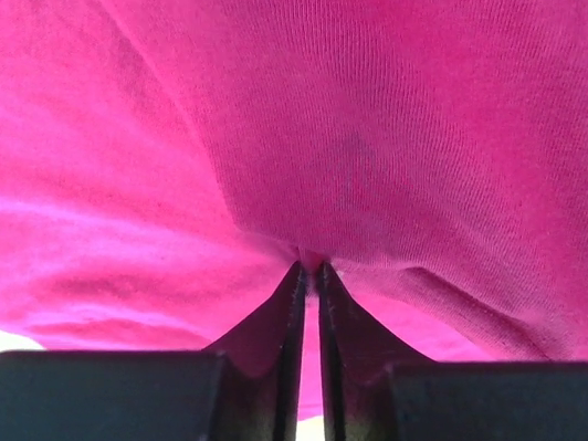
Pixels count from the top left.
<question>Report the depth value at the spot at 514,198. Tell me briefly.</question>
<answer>0.092 m from the camera.</answer>
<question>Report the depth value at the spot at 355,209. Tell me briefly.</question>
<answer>0.112 m from the camera.</answer>
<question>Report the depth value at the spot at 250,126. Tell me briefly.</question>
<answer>0.098 m from the camera.</answer>
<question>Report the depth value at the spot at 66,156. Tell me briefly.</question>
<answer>0.114 m from the camera.</answer>
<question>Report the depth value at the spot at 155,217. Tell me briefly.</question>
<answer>0.130 m from the camera.</answer>
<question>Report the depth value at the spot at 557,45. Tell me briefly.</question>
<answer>0.073 m from the camera.</answer>
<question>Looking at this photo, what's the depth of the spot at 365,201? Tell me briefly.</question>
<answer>0.110 m.</answer>
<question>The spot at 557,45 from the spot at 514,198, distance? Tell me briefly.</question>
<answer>Approximately 0.032 m.</answer>
